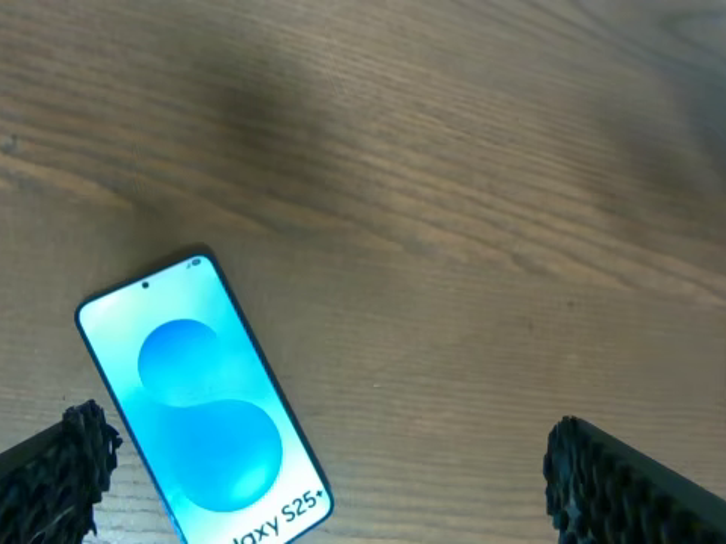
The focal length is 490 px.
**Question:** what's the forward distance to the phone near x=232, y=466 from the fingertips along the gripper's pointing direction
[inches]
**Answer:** 4.3

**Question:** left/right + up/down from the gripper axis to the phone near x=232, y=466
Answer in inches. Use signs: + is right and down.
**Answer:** [-1.9, 5.0]

